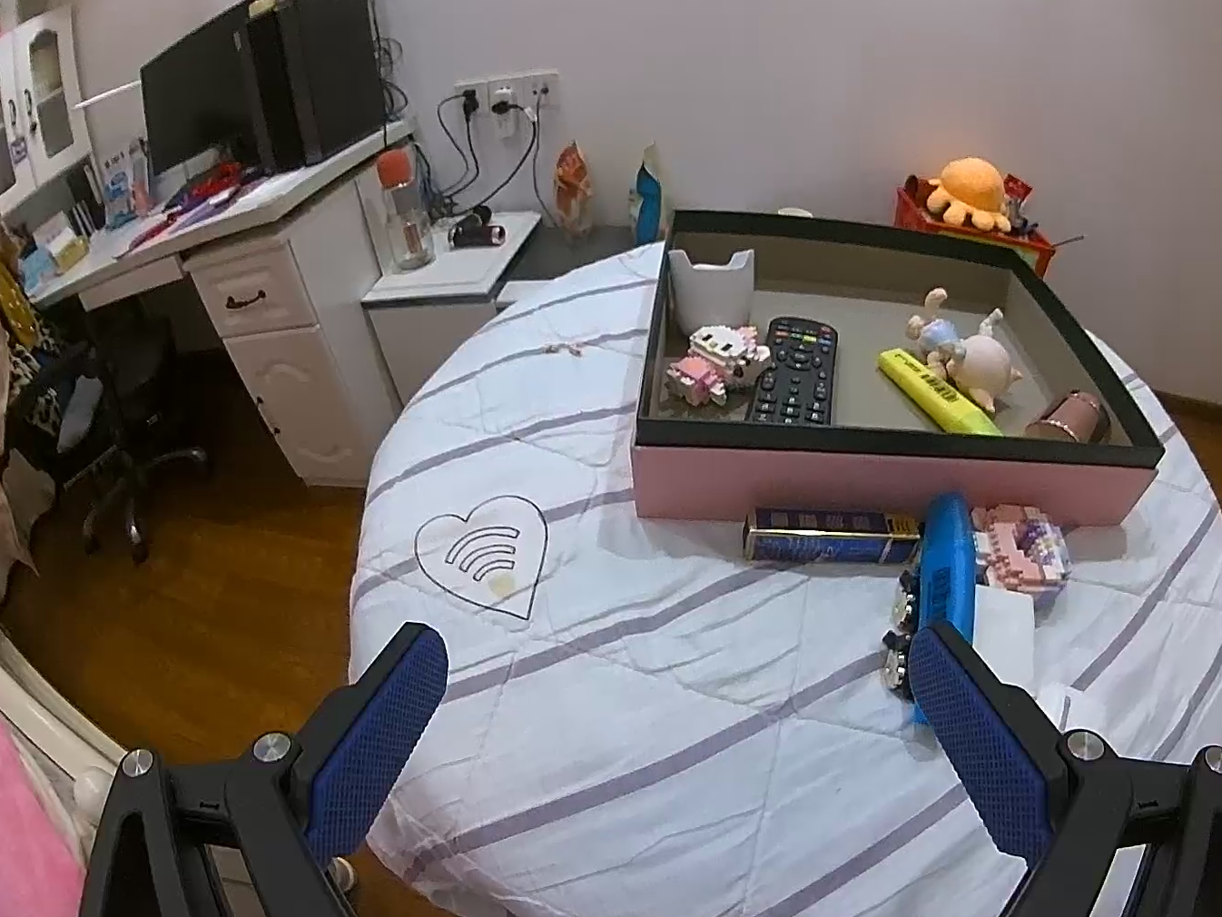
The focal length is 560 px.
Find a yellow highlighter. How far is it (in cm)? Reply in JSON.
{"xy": [901, 366], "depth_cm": 31.9}
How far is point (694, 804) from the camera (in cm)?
17.0
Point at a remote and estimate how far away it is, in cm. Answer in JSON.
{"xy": [794, 390], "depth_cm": 29.4}
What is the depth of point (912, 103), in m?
0.956
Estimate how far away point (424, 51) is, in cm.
92.4
